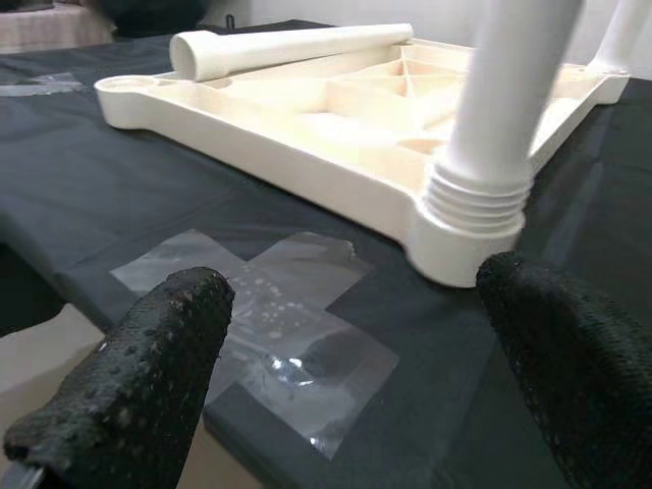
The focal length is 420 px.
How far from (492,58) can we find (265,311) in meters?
0.155

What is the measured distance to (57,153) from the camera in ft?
1.084

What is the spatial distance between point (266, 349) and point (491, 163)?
0.137 meters

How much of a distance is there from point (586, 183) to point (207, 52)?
359 millimetres

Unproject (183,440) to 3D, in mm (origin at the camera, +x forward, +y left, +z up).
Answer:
(71, 25, -34)

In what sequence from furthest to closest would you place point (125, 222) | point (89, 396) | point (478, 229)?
point (125, 222)
point (478, 229)
point (89, 396)

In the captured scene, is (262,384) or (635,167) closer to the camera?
(262,384)

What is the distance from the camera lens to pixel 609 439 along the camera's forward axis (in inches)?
2.40

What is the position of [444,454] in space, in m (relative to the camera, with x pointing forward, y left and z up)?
(0.149, -0.043, -0.076)

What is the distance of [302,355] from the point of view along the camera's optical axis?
7.28 inches

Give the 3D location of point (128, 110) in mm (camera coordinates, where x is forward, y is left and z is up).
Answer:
(368, 183, 127)

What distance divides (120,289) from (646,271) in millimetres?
299

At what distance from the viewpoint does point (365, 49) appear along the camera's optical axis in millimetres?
532

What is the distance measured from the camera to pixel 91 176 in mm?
308

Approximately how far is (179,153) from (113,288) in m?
0.165

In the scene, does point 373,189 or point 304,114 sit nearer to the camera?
point 373,189

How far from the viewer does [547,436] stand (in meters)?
0.076

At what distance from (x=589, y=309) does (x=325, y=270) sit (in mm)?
172

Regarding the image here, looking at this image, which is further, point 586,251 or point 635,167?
point 635,167

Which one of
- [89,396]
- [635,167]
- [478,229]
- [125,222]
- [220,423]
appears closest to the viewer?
[89,396]

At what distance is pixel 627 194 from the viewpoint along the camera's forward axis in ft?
1.049

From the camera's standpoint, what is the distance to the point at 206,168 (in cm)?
32.5

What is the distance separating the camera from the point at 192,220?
26.8cm
